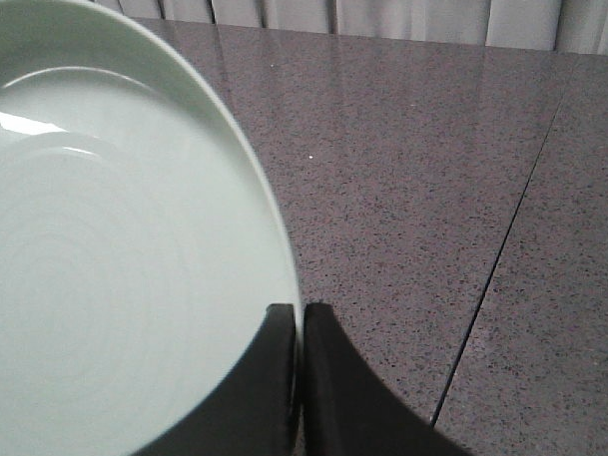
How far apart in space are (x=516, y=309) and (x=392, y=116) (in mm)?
306

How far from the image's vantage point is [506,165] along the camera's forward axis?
0.490 metres

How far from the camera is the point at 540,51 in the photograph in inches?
26.73

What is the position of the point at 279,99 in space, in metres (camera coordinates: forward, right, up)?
(0.665, -0.034, 0.175)

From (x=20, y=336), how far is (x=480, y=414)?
0.256m

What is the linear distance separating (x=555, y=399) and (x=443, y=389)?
0.213 feet

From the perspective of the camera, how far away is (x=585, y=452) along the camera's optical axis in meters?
0.279

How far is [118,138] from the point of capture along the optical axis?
152mm

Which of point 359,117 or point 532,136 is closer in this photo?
point 532,136

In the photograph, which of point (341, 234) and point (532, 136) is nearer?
point (341, 234)

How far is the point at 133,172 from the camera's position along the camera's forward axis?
150 millimetres

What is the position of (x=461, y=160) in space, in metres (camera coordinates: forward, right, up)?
(0.503, 0.160, 0.069)

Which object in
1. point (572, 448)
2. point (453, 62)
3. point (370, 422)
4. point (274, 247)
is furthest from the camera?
point (453, 62)

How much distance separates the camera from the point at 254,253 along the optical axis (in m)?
0.138

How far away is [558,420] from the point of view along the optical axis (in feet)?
0.965

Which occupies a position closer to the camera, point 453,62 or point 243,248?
point 243,248

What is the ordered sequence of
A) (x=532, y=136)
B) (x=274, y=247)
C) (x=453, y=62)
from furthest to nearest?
(x=453, y=62) > (x=532, y=136) > (x=274, y=247)

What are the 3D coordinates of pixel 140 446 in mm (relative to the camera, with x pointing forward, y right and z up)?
(143, -47, -62)

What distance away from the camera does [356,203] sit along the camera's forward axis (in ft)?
1.539

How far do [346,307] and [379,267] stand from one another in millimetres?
49

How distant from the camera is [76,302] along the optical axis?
153 millimetres

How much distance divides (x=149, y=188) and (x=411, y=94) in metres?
0.539

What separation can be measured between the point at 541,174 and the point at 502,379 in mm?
237
